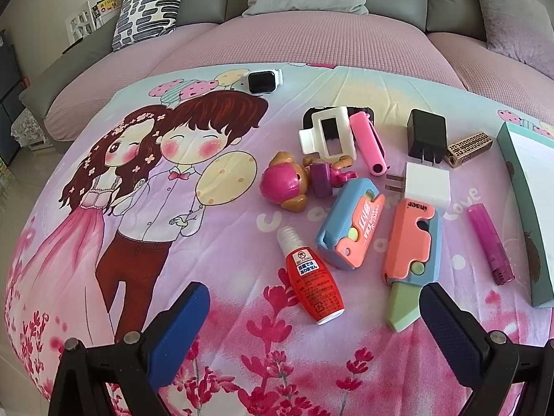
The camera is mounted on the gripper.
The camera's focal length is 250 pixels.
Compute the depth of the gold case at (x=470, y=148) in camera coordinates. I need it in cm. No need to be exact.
23 cm
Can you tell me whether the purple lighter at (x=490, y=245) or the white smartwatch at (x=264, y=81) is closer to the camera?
The purple lighter
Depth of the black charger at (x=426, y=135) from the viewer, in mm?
227 mm
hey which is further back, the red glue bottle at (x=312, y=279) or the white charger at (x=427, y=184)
The white charger
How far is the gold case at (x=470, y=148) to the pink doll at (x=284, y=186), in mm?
211 mm
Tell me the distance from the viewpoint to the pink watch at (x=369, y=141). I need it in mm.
198 mm
